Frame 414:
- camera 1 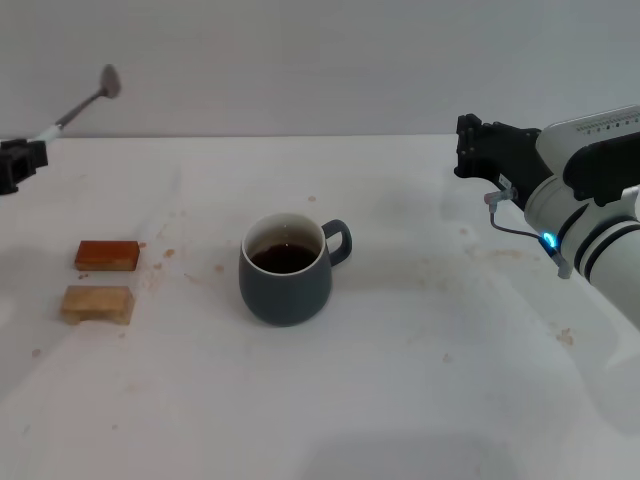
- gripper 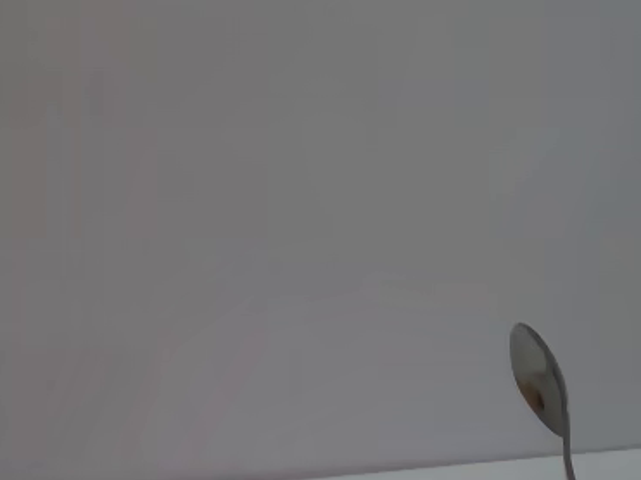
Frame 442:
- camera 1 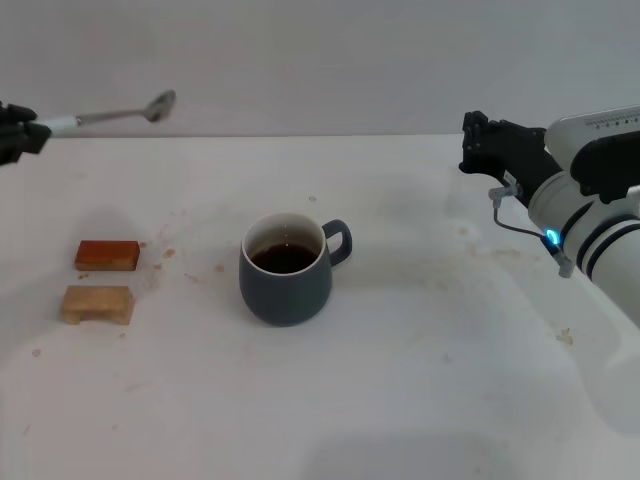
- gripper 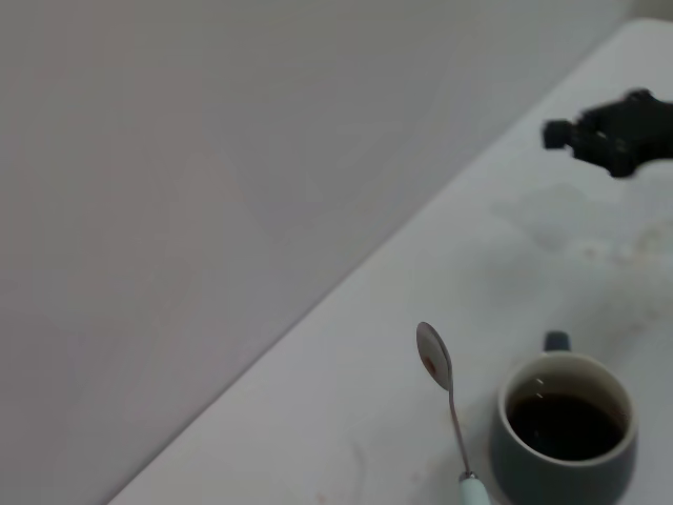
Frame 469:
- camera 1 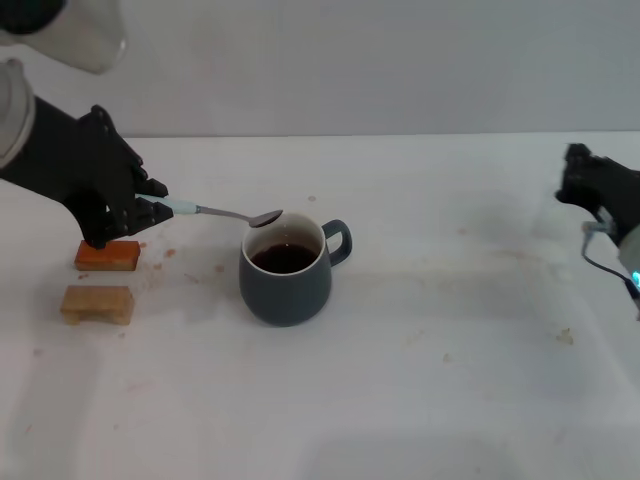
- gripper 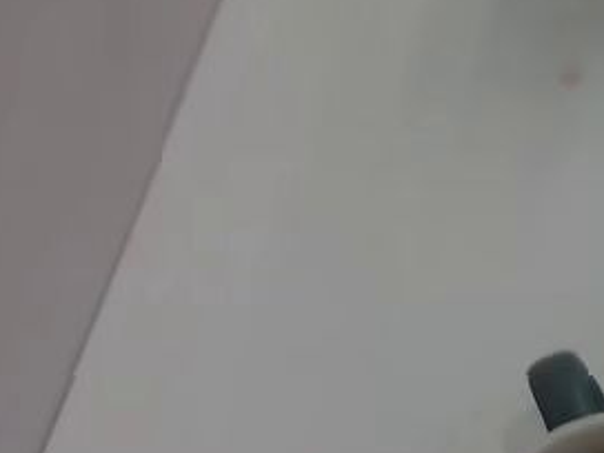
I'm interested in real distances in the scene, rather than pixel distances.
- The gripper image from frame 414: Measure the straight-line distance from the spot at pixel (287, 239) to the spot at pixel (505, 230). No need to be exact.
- 10 centimeters
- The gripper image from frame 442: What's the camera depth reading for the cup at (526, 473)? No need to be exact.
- 40 centimeters
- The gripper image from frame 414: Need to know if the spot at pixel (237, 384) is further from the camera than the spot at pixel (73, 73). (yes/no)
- yes
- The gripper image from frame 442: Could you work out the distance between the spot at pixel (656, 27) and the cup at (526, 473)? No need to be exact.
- 67 centimeters
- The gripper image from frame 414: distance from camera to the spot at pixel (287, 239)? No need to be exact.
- 45 centimeters
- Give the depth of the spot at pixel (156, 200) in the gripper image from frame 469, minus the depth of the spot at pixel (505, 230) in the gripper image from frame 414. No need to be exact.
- 9 centimeters
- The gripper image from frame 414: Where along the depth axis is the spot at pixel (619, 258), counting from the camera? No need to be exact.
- 51 centimeters
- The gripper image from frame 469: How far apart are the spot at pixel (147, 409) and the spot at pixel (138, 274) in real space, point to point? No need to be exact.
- 6 centimeters
